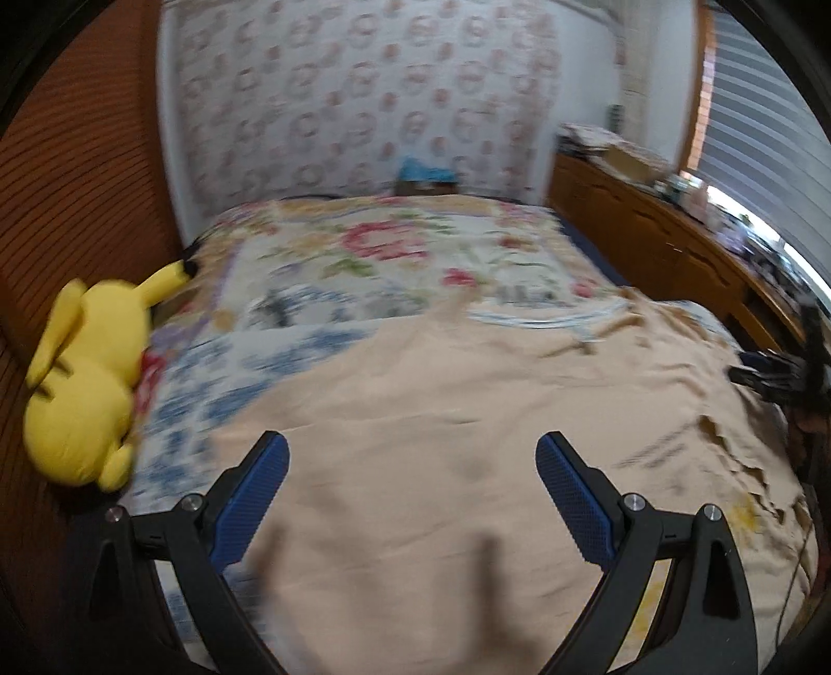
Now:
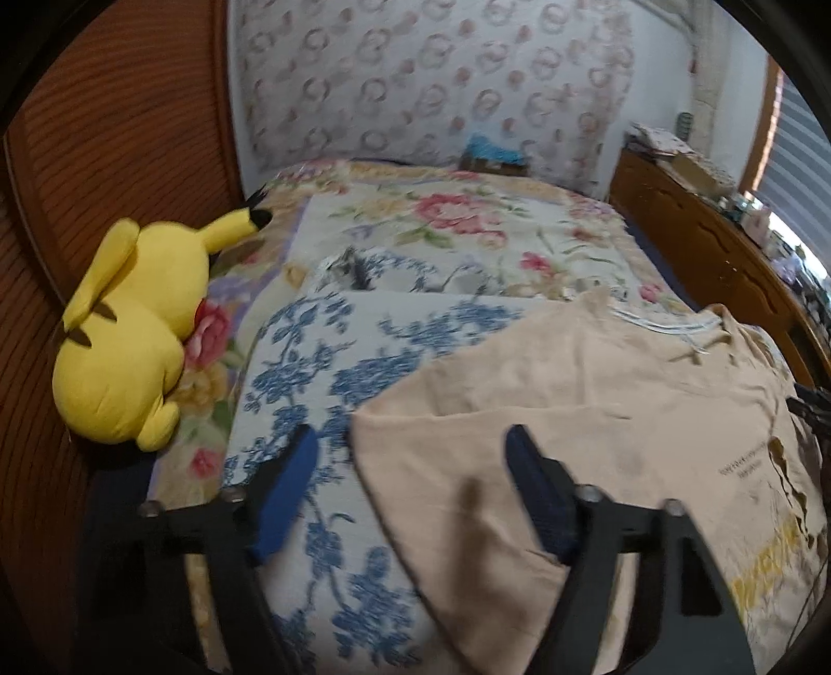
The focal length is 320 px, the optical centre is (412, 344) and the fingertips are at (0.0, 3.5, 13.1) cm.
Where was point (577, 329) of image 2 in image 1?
[423, 341]
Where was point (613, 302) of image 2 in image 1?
[479, 307]
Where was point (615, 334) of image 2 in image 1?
[470, 339]
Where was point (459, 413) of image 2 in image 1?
[290, 428]
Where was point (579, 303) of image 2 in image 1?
[432, 315]
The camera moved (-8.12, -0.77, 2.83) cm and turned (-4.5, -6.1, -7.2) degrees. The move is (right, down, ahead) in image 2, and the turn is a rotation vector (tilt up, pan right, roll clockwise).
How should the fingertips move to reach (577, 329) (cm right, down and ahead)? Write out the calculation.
Match in image 1: (423, 341)
Lens distortion: too large to triangulate
Estimated depth ≈ 20.5 cm
Right of the camera ≈ 11.7 cm
Down from the camera ≈ -1.0 cm
Offset = (right, down, depth) - fingertips = (11.7, -1.0, 20.5) - (0.0, 3.5, 13.1) = (11.7, -4.5, 7.4) cm
Between the fingers? no
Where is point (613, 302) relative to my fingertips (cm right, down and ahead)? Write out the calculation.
Match in image 1: (479, 307)
Lens distortion: too large to triangulate
Estimated depth ≈ 22.5 cm
Right of the camera ≈ 16.6 cm
Down from the camera ≈ -3.5 cm
Offset = (right, down, depth) - fingertips = (16.6, -3.5, 22.5) - (0.0, 3.5, 13.1) = (16.6, -7.0, 9.4) cm
Between the fingers? no
